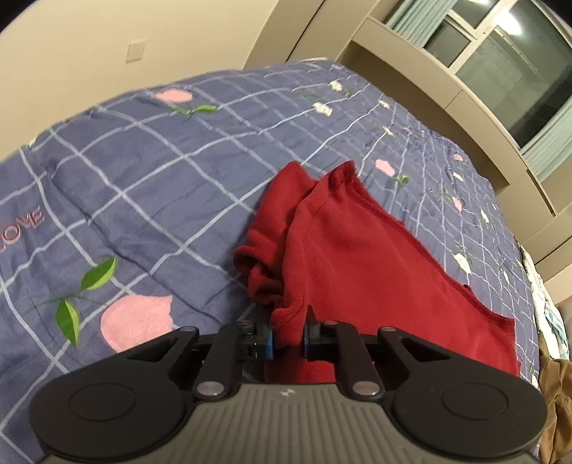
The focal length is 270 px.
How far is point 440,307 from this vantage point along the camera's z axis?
0.830 ft

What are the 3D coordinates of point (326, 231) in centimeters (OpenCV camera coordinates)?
(3.3, -1.4, 23.2)

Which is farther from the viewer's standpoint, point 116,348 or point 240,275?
point 240,275

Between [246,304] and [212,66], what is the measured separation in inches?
62.41

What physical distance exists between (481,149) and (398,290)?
63.43 inches

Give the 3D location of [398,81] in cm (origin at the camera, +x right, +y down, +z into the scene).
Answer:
(68.0, -103.6, 130.9)

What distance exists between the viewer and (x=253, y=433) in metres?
0.04

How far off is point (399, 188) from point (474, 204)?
45.9 centimetres

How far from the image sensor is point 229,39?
1148 millimetres

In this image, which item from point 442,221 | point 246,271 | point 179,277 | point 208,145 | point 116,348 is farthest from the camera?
point 442,221

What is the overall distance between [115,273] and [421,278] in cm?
28.7

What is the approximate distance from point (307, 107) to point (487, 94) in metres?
2.18

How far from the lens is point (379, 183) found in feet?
1.23

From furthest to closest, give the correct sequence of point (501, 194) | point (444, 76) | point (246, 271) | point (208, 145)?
point (501, 194) → point (444, 76) → point (208, 145) → point (246, 271)

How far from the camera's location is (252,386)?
0.202ft

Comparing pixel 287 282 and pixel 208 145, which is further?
pixel 208 145

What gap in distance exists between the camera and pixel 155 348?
79 millimetres

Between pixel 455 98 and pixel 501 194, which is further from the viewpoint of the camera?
pixel 501 194

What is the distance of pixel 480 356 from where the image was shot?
0.25 m

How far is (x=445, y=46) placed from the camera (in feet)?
4.38

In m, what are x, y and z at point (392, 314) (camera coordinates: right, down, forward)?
(0.090, 0.058, 0.213)

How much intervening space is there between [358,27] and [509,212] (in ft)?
5.05

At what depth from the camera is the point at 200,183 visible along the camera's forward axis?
21.3 centimetres
